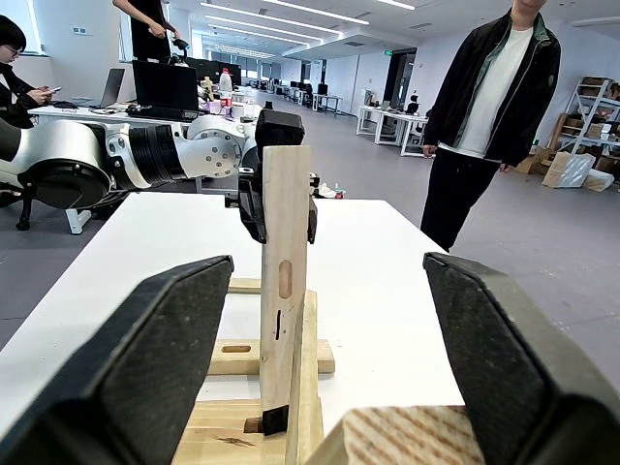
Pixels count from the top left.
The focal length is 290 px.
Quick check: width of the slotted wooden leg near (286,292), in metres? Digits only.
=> 0.037
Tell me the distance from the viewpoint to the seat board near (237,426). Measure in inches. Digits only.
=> 10.0
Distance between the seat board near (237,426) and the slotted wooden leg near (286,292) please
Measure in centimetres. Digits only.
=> 12.5
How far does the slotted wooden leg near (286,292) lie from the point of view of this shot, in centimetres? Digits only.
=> 24.5
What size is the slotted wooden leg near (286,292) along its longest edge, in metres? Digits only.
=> 0.238
